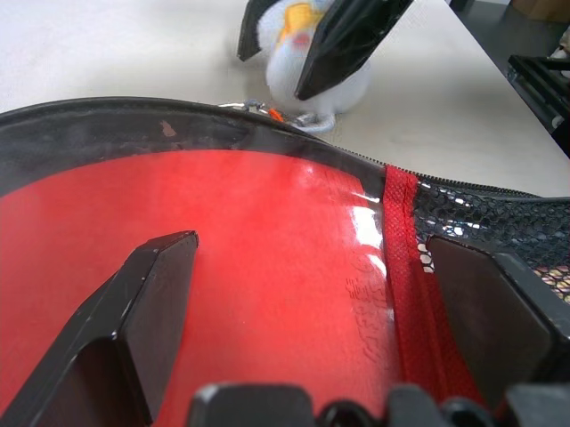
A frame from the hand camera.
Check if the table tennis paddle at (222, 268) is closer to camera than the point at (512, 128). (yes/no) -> Yes
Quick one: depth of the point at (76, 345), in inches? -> About 2.2 inches
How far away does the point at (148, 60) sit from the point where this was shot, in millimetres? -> About 212 millimetres
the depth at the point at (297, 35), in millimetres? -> About 163 millimetres
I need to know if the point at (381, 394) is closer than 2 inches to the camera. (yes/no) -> No
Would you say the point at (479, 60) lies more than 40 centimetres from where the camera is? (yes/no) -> No
